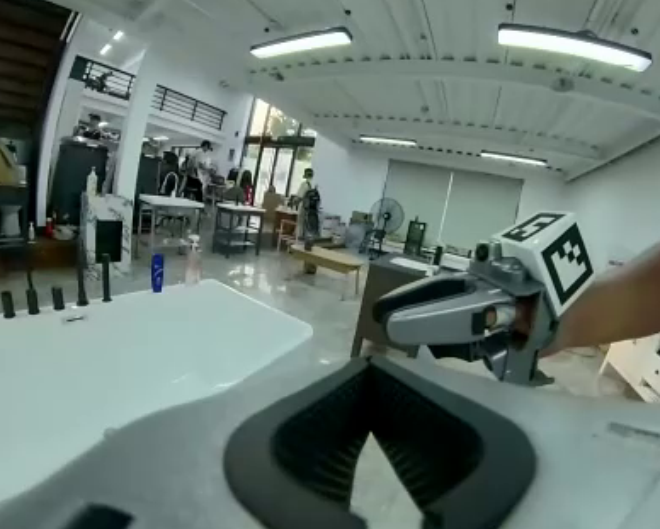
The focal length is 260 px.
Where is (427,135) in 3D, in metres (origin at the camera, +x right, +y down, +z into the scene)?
(1.761, -2.351, 4.104)

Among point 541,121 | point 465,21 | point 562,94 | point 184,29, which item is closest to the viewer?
point 465,21

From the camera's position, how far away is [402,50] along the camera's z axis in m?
2.148

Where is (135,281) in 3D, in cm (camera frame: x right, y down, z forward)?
(-203.7, 21.7, 241.3)

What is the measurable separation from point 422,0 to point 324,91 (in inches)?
100.46

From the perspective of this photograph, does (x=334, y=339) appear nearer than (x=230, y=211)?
Yes

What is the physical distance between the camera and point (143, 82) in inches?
87.77

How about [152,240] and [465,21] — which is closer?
[465,21]

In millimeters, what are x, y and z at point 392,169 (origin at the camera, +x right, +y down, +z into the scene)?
(1331, -2064, 5206)

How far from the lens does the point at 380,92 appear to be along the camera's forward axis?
3.323 m

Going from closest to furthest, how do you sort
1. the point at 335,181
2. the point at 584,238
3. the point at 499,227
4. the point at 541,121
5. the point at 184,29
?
1. the point at 584,238
2. the point at 184,29
3. the point at 541,121
4. the point at 499,227
5. the point at 335,181

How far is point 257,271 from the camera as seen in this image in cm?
361.5

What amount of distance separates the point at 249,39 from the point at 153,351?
3504 millimetres

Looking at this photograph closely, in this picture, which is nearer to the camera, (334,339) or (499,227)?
(334,339)

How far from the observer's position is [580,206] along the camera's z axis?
3392mm

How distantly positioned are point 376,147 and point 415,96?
192.9 centimetres

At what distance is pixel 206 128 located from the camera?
5.318 meters

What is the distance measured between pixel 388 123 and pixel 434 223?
226.9cm

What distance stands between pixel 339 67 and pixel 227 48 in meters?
1.584

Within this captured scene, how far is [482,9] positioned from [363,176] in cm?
407.2

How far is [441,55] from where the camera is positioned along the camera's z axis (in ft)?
6.686

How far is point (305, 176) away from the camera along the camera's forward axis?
15.639ft

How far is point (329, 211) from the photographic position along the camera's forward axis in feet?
18.716
